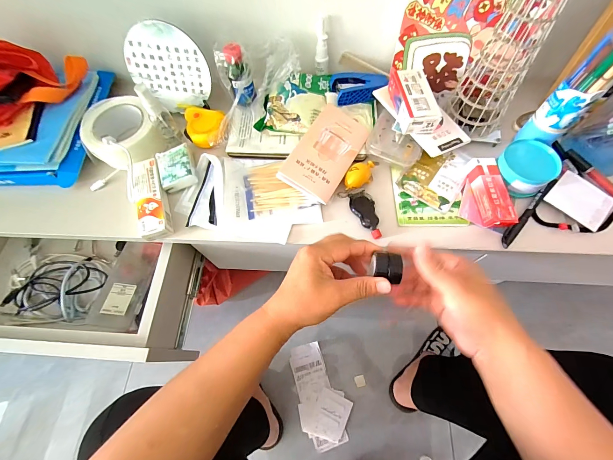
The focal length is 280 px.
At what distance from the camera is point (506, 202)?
0.414m

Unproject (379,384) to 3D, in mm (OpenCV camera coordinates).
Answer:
(186, 394, 723)

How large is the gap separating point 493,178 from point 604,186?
180mm

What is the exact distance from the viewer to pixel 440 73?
50.3cm

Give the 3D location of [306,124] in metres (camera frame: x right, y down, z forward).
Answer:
(0.000, -0.179, 0.483)

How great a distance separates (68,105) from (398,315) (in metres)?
0.874

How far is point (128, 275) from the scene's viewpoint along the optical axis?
1.809 feet

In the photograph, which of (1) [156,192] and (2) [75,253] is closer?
(1) [156,192]

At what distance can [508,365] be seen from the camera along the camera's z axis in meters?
0.250

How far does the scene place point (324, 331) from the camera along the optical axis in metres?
0.776

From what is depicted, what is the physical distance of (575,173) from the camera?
1.485 feet

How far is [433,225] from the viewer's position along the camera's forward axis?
0.430 m

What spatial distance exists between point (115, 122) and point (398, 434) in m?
0.940

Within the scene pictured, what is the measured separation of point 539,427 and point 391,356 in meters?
0.529

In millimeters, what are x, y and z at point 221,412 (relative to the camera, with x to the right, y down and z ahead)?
(-76, 164, 255)

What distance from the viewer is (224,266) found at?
63.5 cm

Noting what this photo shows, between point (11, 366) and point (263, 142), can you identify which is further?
point (11, 366)

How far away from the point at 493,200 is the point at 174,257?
1.709 ft

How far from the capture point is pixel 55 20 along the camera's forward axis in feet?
1.779

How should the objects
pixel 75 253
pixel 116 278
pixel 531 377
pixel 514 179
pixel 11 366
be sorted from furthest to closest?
1. pixel 11 366
2. pixel 75 253
3. pixel 116 278
4. pixel 514 179
5. pixel 531 377

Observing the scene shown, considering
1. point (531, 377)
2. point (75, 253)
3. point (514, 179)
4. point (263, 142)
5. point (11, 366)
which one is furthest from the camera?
point (11, 366)

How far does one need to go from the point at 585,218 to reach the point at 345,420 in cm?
63.7

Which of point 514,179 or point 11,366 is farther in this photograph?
point 11,366
